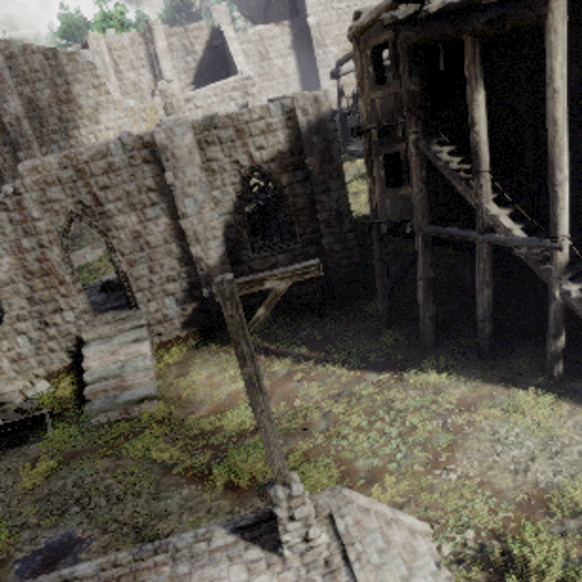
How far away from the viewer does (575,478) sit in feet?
39.5

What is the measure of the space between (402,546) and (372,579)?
2.21m

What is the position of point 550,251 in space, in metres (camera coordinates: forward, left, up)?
(15.06, -6.45, 0.90)

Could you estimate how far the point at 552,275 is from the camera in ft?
49.7

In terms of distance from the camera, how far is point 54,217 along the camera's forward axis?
2308 cm

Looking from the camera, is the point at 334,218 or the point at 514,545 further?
the point at 334,218

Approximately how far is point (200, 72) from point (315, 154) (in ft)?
98.9

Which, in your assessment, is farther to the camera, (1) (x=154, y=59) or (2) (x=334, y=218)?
(1) (x=154, y=59)

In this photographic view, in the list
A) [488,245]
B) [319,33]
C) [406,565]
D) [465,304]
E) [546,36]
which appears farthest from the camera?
[319,33]

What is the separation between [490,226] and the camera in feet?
54.7

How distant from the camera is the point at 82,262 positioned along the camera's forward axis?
34.4 metres

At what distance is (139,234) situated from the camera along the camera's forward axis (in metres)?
23.7

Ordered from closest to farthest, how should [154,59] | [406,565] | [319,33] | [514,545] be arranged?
[406,565] < [514,545] < [319,33] < [154,59]

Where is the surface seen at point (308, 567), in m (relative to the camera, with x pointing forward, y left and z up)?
(9.37, -0.28, -4.58)

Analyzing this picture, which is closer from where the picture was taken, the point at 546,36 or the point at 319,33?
the point at 546,36

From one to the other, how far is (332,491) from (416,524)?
196 centimetres

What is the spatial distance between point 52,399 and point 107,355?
8.43ft

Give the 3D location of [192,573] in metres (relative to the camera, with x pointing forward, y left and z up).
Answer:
(9.90, 1.71, -4.89)

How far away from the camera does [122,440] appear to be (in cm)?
1820

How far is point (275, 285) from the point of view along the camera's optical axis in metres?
8.78

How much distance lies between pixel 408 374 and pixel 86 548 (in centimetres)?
1013

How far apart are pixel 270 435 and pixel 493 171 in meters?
11.3

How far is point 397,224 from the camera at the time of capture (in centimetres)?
1981
